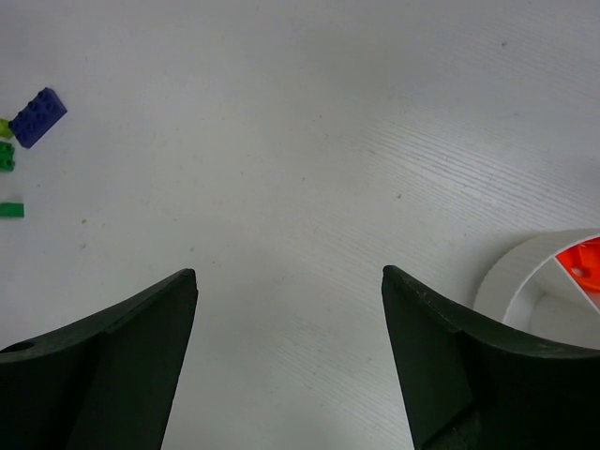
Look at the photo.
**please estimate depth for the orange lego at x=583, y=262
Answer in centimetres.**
26

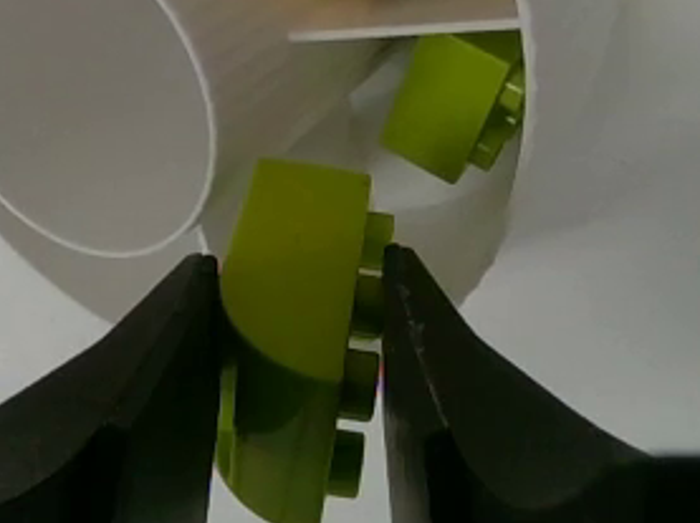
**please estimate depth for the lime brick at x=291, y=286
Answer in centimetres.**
14

